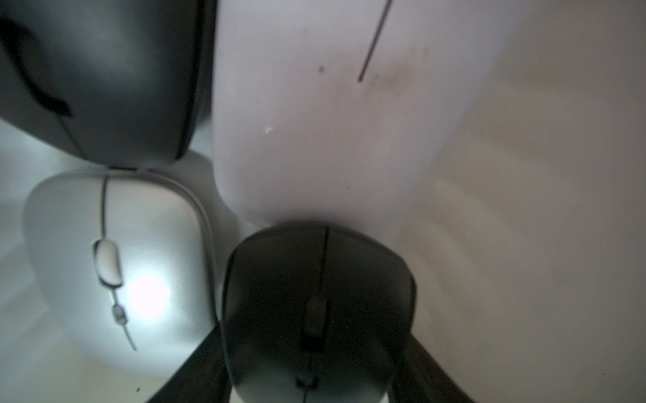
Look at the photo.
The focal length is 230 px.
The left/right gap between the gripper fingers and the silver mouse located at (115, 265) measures 0.06 meters left.
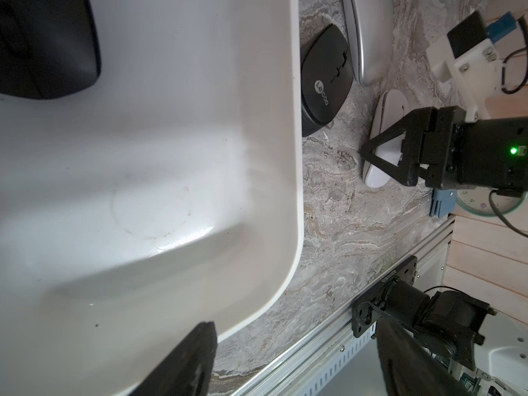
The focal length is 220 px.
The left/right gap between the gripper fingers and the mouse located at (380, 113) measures 0.11 meters right.
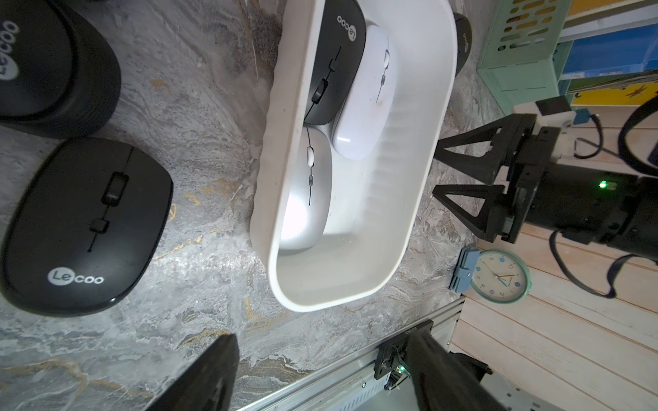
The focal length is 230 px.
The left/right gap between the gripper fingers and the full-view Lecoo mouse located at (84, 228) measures 0.12 meters left.
